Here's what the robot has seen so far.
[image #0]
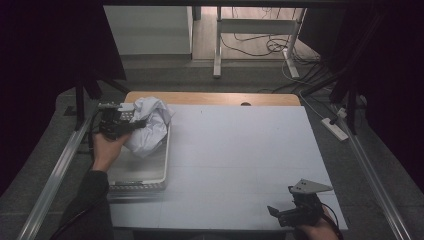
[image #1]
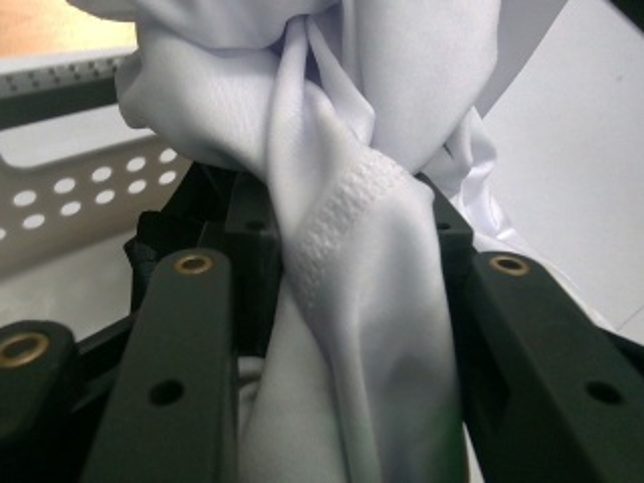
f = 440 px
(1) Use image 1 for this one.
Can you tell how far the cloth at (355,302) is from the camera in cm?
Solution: 7 centimeters.
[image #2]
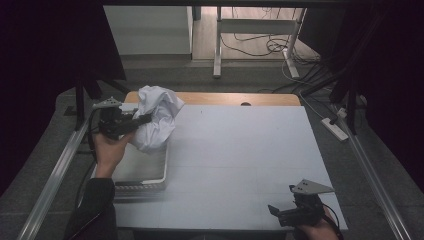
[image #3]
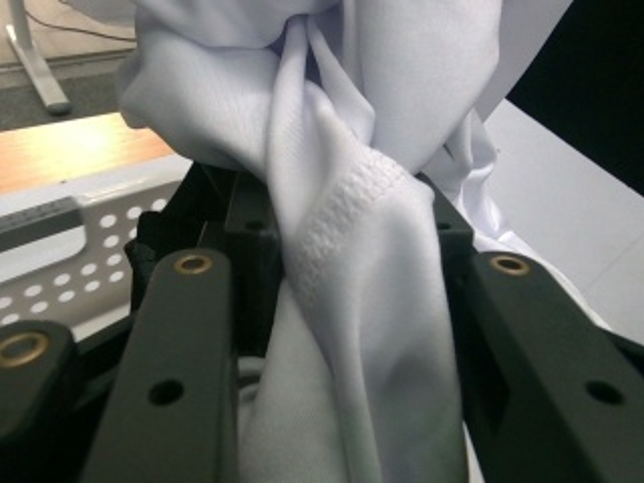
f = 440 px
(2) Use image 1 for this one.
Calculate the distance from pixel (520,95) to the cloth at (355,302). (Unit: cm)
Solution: 39 centimeters.
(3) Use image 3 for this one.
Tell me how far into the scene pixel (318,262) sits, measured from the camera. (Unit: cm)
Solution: 8 centimeters.
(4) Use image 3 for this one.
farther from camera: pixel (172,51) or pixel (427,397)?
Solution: Pixel (172,51).
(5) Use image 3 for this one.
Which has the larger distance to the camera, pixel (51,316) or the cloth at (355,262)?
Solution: Pixel (51,316).
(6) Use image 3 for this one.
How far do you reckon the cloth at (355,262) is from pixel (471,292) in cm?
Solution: 2 centimeters.
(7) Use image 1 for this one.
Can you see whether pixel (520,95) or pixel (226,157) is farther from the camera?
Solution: Pixel (520,95).
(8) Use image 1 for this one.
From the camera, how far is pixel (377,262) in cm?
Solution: 8 centimeters.
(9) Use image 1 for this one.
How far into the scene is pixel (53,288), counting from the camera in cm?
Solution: 18 centimeters.
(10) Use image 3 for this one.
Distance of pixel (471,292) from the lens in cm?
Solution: 8 centimeters.
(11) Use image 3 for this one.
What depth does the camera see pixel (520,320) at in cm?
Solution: 7 centimeters.
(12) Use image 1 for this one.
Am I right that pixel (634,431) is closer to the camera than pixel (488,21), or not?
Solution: Yes.
